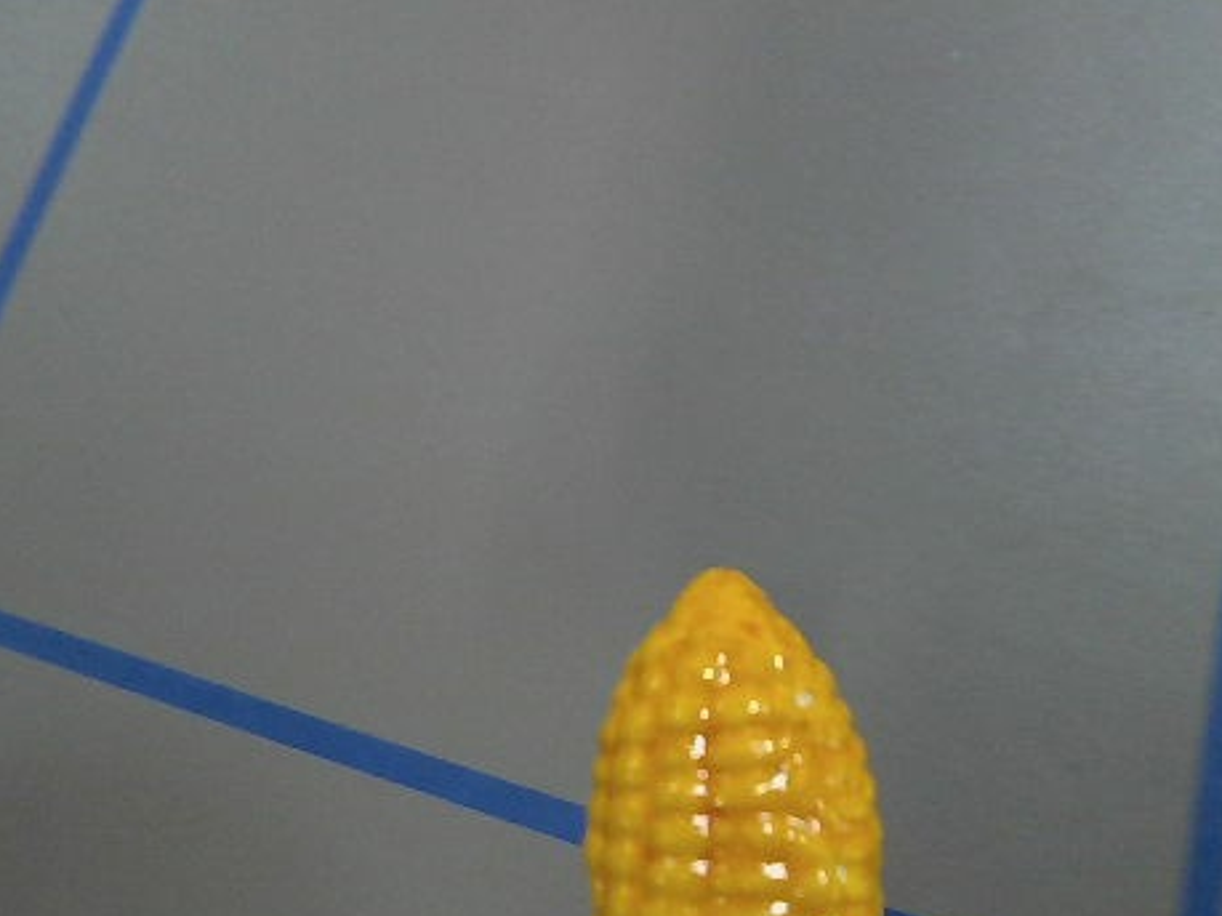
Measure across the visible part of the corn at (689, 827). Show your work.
Real span ≈ 4.1 cm
Edge pixels: (588, 832), (876, 820)
Span in the image = √((876 − 588)² + (832 − 820)²) = 288 px
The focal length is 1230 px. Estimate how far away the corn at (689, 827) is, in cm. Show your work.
Distance from the camera = focal length × real span ÷ span in the image = 1230 × 4.1 ÷ 288 = 17.5 cm
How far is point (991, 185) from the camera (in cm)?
36.6
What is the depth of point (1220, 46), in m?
0.368
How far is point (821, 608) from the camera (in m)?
0.334
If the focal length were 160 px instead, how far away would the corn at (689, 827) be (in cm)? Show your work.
Distance from the camera = focal length × real span ÷ span in the image = 160 × 4.1 ÷ 288 = 2.3 cm
